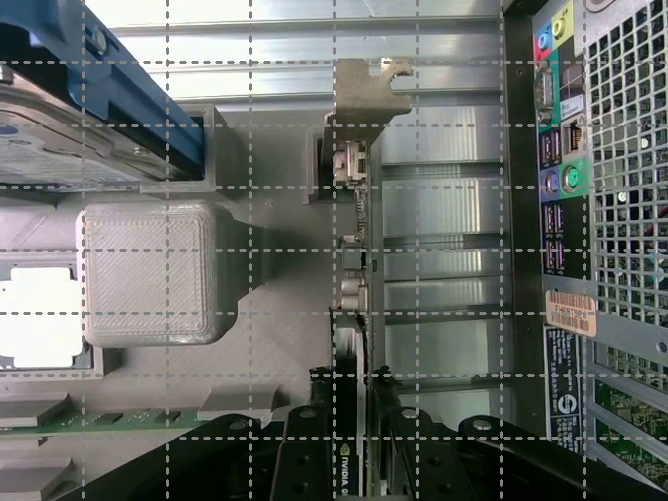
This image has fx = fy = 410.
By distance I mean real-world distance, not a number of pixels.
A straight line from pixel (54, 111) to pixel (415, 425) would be 111 millimetres long.
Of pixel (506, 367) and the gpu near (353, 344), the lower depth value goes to the gpu near (353, 344).
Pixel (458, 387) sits 231 millimetres from the camera.
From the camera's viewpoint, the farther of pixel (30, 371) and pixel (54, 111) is pixel (30, 371).
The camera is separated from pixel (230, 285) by 87 millimetres.
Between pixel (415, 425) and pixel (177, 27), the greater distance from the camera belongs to pixel (177, 27).
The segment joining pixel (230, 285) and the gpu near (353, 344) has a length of 65 millimetres.
